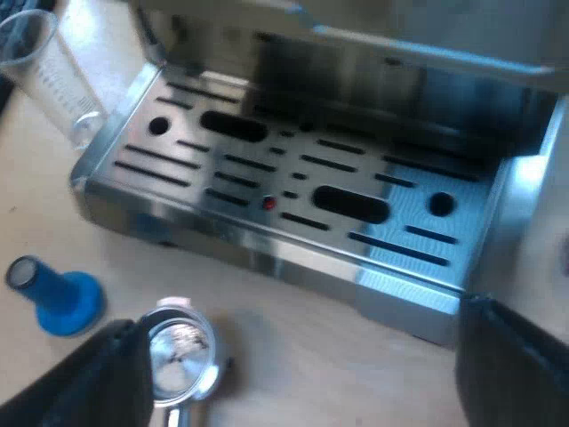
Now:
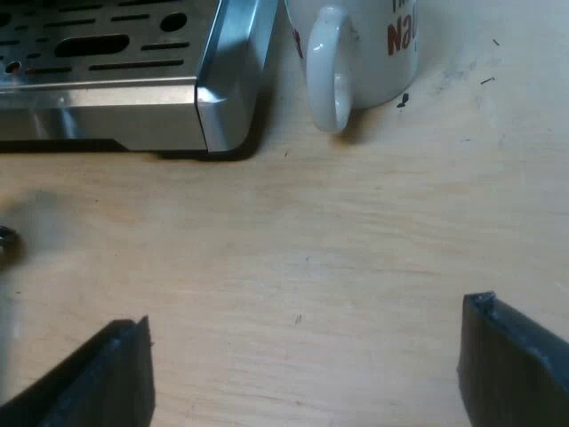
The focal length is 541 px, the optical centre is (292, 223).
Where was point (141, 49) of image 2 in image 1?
[404, 229]
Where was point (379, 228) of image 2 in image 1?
out of view
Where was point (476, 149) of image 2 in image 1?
out of view
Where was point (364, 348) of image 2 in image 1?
out of view
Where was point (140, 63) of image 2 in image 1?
[402, 247]
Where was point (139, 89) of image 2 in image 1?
[399, 280]
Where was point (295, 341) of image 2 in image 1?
out of view
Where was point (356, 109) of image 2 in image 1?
out of view
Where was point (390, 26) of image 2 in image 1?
out of view
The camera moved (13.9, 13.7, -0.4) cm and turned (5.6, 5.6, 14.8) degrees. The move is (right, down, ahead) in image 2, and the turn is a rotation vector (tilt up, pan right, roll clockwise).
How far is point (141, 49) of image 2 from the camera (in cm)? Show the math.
Same point in image 1: (404, 229)
Lens distortion: small
With the camera's turn undone = (404, 229) rotated by (-5.6, -5.6, -14.8) degrees = (355, 259)
Parallax in x = 355 − 141 = 214 px
Pixels from centre = 355 − 292 = 63 px
Depth = (focal length × move right − pixels from centre × move ahead) / parallax = (541 × 13.9 − 63 × (-0.4)) / 214 = (7519.9 − (-25.2)) / 214 = 7545.1 / 214 = 35.3 cm
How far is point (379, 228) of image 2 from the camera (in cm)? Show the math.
Same point in image 1: out of view, so can't triangulate
Estimated depth ≈ 32.1 cm
